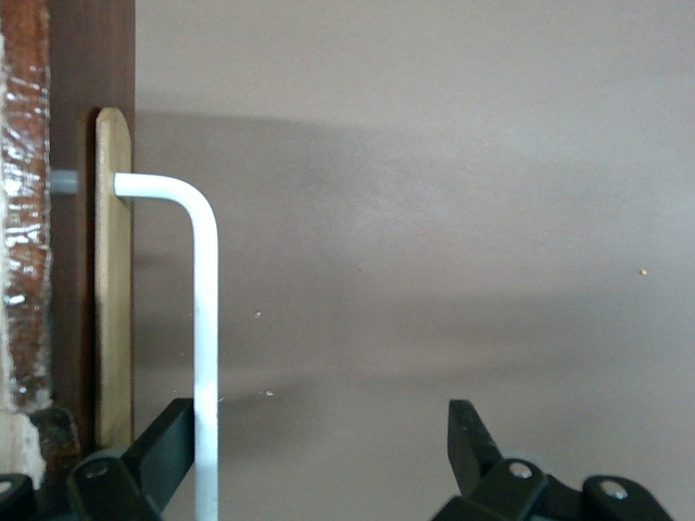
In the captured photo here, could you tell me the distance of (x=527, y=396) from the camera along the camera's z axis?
1.070ft

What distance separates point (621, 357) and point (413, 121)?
0.840 ft

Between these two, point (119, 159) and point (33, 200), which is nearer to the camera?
point (33, 200)

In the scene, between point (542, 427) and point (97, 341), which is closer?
point (97, 341)

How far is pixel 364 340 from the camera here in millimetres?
300

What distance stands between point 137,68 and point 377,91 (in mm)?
160

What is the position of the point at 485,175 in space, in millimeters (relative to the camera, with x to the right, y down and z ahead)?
(102, -68, 318)

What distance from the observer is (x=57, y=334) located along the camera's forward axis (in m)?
0.113

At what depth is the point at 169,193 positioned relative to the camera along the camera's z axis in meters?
0.133

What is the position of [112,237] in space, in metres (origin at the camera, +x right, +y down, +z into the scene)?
(-0.079, -0.009, 0.138)

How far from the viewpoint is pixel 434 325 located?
311 millimetres

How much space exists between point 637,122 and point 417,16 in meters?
0.203

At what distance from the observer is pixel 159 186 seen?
0.134m

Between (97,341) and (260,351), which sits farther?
(260,351)

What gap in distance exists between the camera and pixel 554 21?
0.329 metres

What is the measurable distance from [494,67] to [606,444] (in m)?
0.314

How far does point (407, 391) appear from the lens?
30.7cm

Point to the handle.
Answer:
[204,325]
